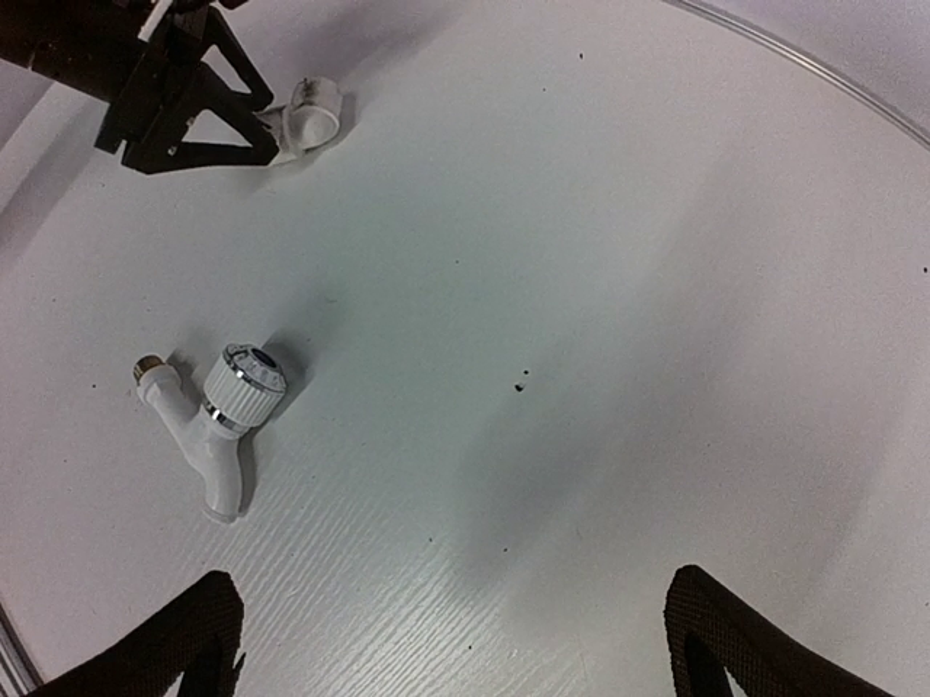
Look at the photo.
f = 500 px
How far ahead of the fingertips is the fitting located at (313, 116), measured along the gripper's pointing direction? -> 25.1 centimeters
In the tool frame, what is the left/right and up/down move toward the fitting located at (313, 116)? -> 8.8 centimeters left and 9.2 centimeters up
